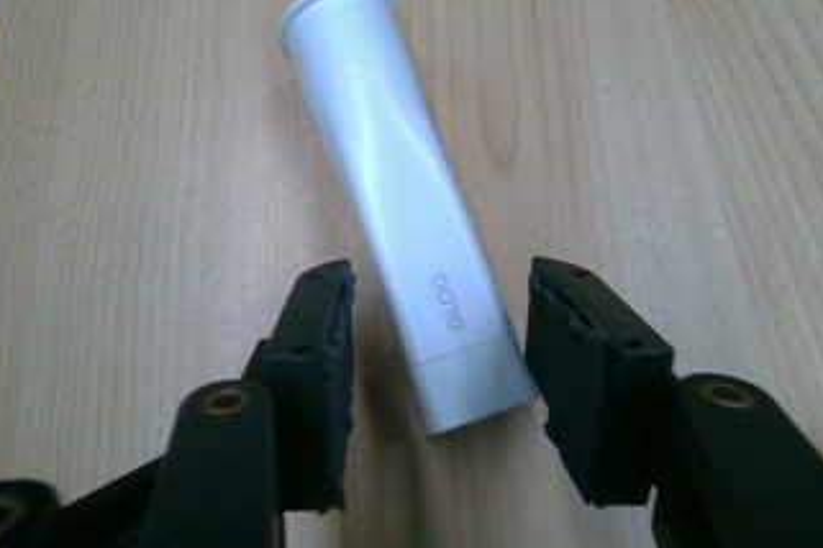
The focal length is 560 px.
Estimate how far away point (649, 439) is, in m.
0.070
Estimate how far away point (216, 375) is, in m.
0.113
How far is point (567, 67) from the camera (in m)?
0.135
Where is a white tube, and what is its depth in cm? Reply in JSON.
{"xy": [344, 49], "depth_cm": 10.9}
